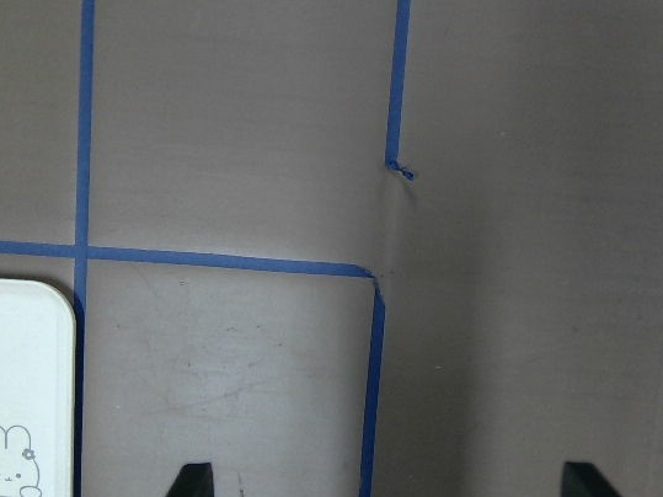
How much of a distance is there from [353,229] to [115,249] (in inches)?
7.50

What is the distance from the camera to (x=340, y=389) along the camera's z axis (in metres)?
0.464

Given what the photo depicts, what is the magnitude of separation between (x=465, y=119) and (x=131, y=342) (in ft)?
1.053

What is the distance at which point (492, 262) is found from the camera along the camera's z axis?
455mm

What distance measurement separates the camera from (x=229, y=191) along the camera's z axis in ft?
1.493

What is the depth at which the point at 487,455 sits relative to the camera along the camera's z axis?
46.6cm

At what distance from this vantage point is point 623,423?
46.2 centimetres

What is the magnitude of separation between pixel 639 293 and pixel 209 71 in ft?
1.262

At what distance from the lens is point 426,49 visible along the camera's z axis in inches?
17.54

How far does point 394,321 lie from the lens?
46.0cm

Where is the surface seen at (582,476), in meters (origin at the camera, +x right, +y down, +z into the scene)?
(0.060, 0.054, 0.132)

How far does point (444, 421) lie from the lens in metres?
0.465

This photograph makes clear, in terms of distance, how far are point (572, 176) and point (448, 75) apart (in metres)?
0.127

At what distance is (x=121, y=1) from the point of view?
0.447 meters

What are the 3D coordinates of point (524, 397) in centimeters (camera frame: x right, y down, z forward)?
(15.9, 12.3, 46.2)

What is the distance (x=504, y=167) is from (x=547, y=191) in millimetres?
39

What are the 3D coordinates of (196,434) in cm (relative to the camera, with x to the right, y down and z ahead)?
(-11.1, 15.4, 46.8)

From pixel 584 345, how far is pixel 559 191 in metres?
0.128
